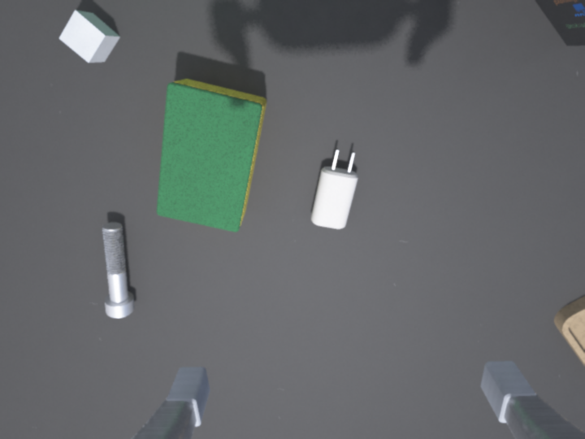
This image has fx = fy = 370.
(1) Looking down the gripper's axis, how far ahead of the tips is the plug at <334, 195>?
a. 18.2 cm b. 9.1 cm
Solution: a
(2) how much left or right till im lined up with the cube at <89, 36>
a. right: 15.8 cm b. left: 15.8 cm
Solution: b
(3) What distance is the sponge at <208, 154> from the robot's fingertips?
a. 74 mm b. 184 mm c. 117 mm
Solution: b
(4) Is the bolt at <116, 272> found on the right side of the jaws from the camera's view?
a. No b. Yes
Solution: a
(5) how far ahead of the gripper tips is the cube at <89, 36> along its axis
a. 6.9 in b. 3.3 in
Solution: a
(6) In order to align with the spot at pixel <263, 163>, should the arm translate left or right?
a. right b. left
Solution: b
